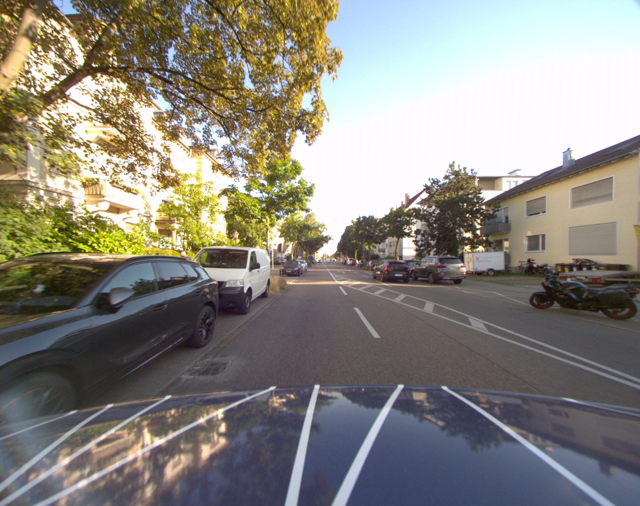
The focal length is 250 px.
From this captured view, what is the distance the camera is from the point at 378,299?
9908 mm

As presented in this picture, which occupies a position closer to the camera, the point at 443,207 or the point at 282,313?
the point at 282,313

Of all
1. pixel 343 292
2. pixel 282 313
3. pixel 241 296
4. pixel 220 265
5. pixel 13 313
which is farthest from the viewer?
pixel 343 292

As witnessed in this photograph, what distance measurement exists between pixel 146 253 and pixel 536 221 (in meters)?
28.4

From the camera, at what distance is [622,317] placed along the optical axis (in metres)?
6.43

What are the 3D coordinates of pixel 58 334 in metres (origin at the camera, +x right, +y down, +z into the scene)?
(-2.16, 0.68, 1.99)

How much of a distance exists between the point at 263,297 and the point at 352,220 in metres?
48.0

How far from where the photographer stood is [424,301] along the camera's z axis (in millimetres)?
9759

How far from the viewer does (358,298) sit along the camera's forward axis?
33.4 ft

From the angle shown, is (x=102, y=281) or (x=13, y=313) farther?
(x=13, y=313)

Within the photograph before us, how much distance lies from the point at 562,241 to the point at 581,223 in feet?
6.02

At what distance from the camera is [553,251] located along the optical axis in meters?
20.0

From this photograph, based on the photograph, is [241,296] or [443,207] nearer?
[241,296]

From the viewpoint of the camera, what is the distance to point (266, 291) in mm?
9772

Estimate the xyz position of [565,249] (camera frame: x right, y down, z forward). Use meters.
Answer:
(18.68, -0.27, 19.05)

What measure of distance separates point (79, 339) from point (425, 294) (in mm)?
12185

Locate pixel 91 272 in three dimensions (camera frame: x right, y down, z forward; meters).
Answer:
(-2.65, 0.22, 2.83)

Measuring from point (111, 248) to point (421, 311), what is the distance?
406 inches

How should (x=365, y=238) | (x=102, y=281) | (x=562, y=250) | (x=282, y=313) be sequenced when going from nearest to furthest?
(x=102, y=281)
(x=282, y=313)
(x=562, y=250)
(x=365, y=238)

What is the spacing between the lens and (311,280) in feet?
62.7

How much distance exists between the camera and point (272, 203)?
1118 centimetres

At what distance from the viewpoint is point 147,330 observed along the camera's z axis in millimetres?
2905

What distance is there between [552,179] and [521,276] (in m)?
7.95
